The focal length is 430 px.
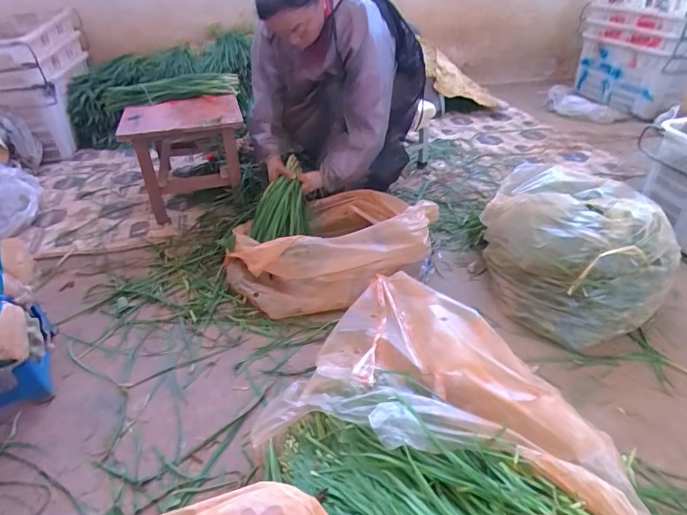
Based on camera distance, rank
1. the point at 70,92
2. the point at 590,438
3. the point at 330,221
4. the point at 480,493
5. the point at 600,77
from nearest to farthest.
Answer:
the point at 480,493, the point at 590,438, the point at 330,221, the point at 70,92, the point at 600,77

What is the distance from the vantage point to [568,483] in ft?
2.221

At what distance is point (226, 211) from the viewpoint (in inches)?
55.94

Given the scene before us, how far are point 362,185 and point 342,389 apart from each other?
78.8 cm

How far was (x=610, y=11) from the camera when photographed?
1.959 meters

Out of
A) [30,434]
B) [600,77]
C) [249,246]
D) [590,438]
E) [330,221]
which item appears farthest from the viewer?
[600,77]

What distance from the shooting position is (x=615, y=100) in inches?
80.00

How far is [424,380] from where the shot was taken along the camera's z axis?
34.37 inches

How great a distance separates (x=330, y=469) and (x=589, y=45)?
2263 millimetres

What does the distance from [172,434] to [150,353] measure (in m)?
0.246

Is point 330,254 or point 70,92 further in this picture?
point 70,92

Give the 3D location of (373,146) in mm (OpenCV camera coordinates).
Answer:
(86, -317, 1218)

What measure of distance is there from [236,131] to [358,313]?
868 millimetres

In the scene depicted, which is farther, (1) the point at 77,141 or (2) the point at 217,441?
(1) the point at 77,141

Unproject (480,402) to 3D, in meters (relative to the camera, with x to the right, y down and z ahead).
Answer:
(0.258, 0.274, 0.821)

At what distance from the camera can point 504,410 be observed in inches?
31.65

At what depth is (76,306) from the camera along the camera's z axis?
1172 millimetres

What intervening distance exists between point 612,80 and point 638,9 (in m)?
0.292

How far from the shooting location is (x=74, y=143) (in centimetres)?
172.8

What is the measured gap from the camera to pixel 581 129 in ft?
6.286

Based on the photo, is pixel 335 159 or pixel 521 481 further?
pixel 335 159

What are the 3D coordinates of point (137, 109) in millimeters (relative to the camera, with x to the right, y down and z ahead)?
(-649, -467, 1309)

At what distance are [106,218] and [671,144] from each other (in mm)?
1739
